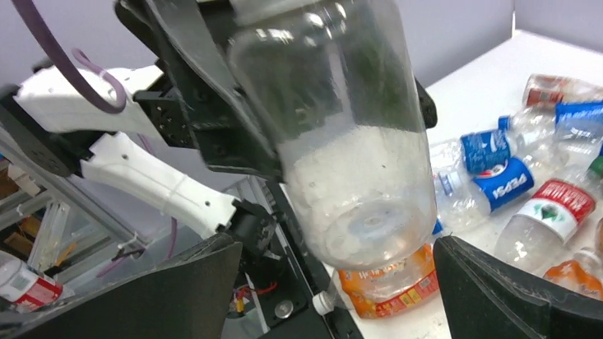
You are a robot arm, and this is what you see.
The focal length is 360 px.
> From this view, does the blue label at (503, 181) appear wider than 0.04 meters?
Yes.
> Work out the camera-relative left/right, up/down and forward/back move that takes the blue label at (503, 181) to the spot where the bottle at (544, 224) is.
Right 0.023 meters / down 0.058 meters / back 0.067 meters.
